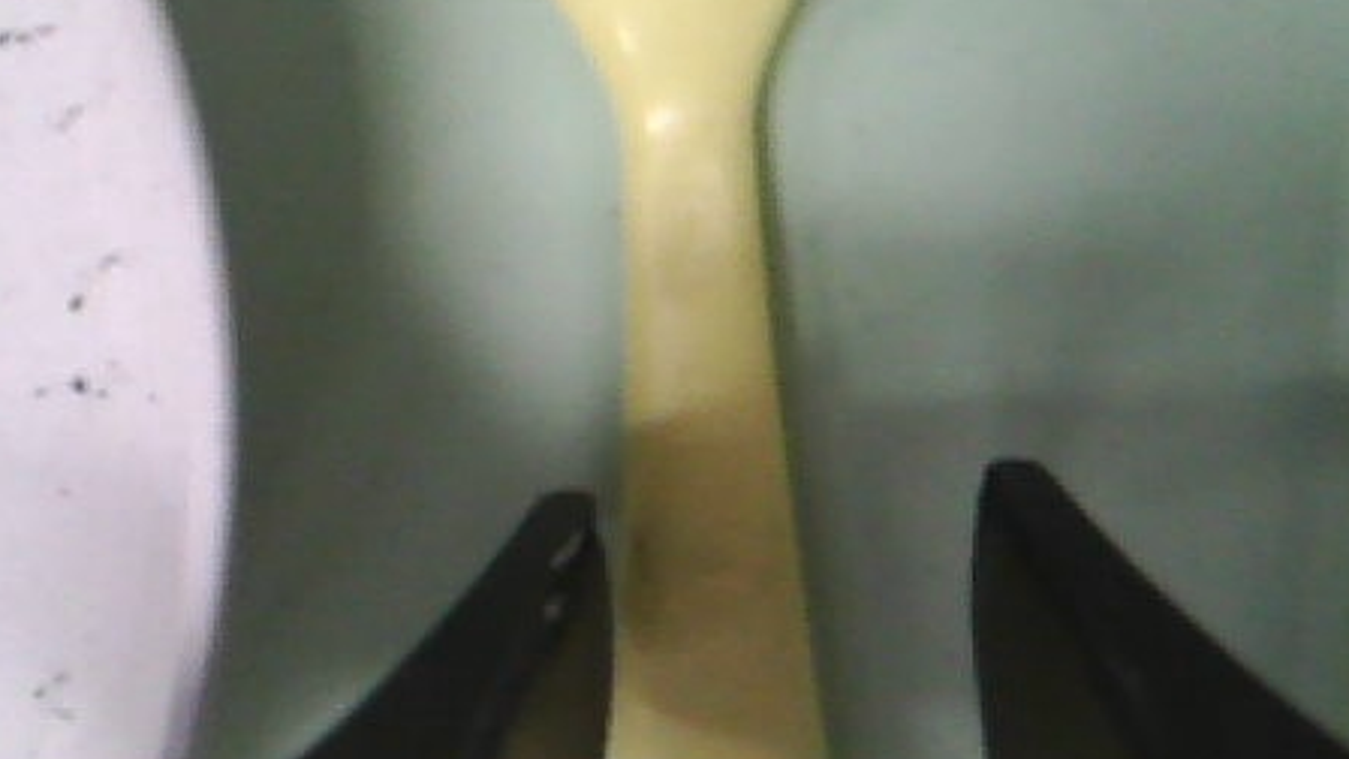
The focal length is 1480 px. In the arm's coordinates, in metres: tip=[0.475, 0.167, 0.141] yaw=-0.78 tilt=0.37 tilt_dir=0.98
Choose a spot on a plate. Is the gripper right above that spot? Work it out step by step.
Plate: pixel (25, 377)
Where the gripper would land: (826, 540)
Gap right in the image: about -0.069 m
Gap up in the image: about 0.017 m
Image right, in the arm's axes = (cos(yaw), sin(yaw)) = (cos(-0.78), sin(-0.78)) = (0.711, -0.703)
Image up, in the arm's axes = (-sin(yaw), cos(yaw)) = (0.703, 0.711)
Move = gap right * image right + gap up * image up = -0.069 * (0.711, -0.703) + 0.017 * (0.703, 0.711) = (-0.037, 0.061) m
New position = tip + move = (0.475, 0.167) + (-0.037, 0.061) = (0.438, 0.228) m
Length of the move = sqrt((-0.037)^2 + 0.061^2) = 0.071 m
Lined up (within 0.02 m)? 0.071 >= 0.02, so no
